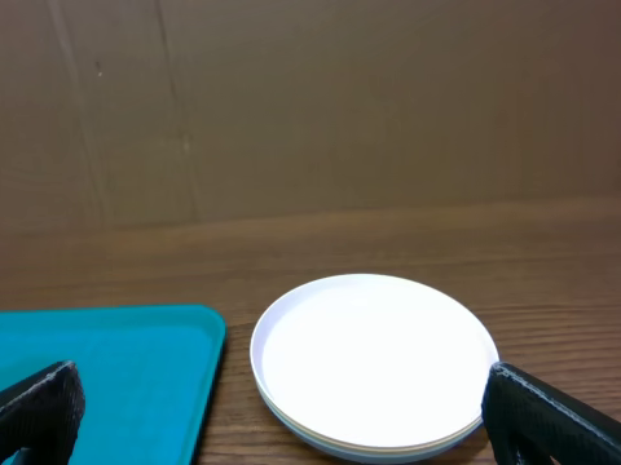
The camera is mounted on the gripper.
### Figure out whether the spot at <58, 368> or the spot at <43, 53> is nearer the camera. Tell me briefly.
The nearer one is the spot at <58, 368>.

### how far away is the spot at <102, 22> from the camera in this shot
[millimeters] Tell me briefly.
Looks like 525 mm.

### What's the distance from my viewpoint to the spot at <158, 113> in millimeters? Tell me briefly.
About 574 mm from the camera.

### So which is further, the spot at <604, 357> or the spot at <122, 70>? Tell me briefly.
It's the spot at <122, 70>.

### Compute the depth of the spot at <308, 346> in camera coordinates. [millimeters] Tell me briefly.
361 mm or so.

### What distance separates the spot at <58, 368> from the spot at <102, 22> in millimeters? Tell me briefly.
I'd say 577 mm.

